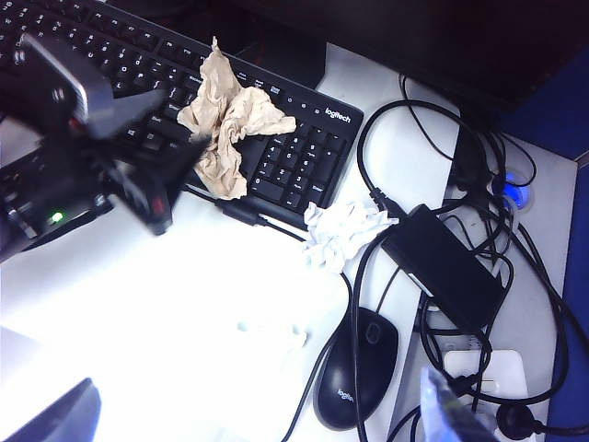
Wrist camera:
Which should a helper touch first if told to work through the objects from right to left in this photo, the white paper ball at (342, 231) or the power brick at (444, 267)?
the power brick
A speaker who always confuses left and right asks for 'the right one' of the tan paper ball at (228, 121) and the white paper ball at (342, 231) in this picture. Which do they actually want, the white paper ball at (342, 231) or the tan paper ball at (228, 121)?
the tan paper ball
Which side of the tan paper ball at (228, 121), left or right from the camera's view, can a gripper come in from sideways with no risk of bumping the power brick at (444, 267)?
left
